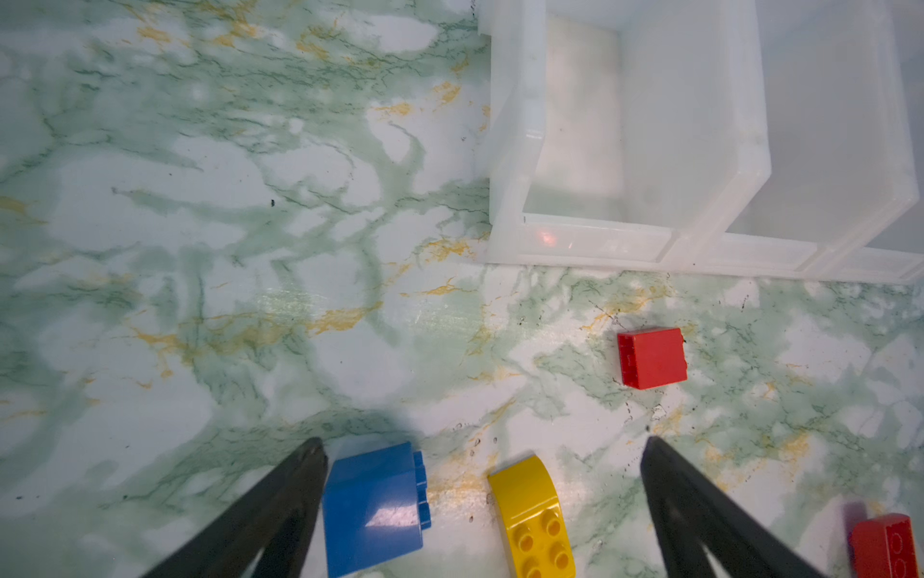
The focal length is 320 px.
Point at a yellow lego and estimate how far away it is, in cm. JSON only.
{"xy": [521, 484], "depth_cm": 17.9}
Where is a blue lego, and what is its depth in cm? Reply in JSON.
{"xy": [377, 508], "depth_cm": 14.0}
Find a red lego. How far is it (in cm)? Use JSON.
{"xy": [652, 360], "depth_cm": 20.6}
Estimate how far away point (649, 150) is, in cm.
21.0
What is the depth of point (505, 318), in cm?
19.8
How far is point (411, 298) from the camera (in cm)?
18.4
